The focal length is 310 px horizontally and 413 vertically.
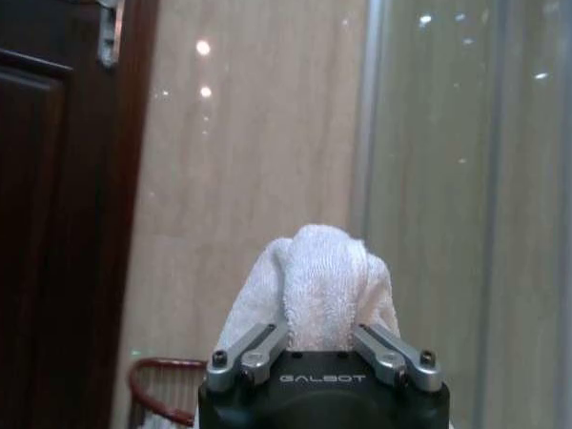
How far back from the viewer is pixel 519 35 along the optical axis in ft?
1.436

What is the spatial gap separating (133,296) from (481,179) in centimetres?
68.0

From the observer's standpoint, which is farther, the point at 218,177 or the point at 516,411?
the point at 218,177

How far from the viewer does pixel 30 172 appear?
0.719 metres

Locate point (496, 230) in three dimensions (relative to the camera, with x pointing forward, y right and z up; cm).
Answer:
(43.2, 30.2, -1.7)

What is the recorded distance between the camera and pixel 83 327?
733 millimetres

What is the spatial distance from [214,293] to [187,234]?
4.66 inches

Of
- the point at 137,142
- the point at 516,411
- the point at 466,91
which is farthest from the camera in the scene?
the point at 137,142

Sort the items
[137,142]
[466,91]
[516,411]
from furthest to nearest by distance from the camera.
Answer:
1. [137,142]
2. [466,91]
3. [516,411]

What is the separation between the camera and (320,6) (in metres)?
0.809

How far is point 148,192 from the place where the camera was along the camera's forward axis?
0.686 meters

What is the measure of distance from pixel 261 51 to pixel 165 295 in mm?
484

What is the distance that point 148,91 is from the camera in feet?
2.223

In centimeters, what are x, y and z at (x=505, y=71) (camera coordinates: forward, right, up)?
(44.6, 32.7, 15.9)

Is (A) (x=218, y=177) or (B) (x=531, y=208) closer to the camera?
(B) (x=531, y=208)

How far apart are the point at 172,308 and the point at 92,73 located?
1.523 feet

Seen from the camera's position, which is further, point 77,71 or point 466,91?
point 77,71

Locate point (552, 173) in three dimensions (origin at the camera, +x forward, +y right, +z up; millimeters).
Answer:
(390, 349, 41)

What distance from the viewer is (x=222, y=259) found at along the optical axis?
722 millimetres

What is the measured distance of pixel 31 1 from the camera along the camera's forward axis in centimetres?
72.9

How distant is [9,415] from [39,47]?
61.9 cm

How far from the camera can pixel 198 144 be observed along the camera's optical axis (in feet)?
2.352

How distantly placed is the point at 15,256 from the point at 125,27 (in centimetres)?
45.4
